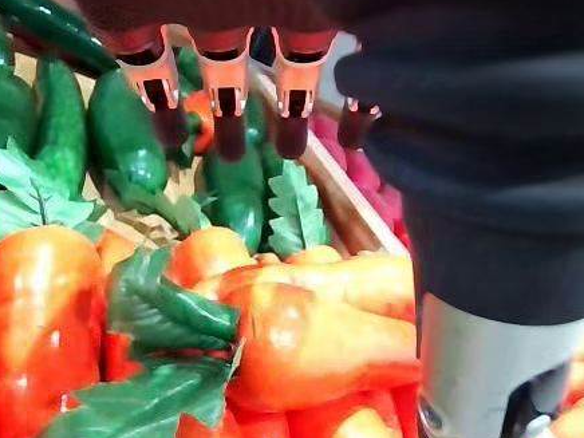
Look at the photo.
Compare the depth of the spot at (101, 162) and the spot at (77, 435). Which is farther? That's the spot at (101, 162).
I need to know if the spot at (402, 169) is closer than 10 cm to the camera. Yep.
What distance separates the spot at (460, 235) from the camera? It's about 6.5 cm away.
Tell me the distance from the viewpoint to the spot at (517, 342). Estimated at 7.0 cm.
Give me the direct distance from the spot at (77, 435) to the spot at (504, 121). approx 10.8 cm
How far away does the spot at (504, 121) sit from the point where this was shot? Approximately 5.1 cm.
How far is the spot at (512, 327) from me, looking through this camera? Estimated at 6.9 cm.
